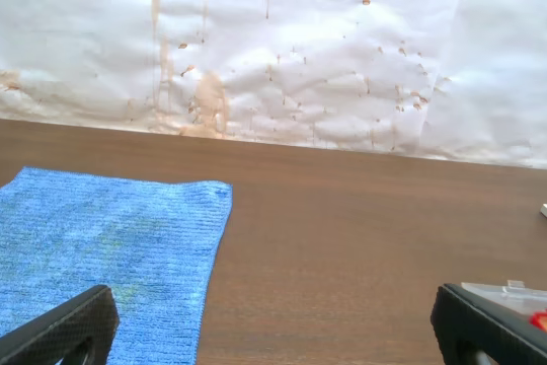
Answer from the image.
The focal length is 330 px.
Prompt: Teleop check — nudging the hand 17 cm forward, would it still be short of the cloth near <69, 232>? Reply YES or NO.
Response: YES

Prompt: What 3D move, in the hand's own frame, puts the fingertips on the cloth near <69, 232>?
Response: 23.1 cm to the left, 13.4 cm down, 21.1 cm forward

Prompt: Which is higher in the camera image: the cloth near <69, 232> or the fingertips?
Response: the cloth near <69, 232>

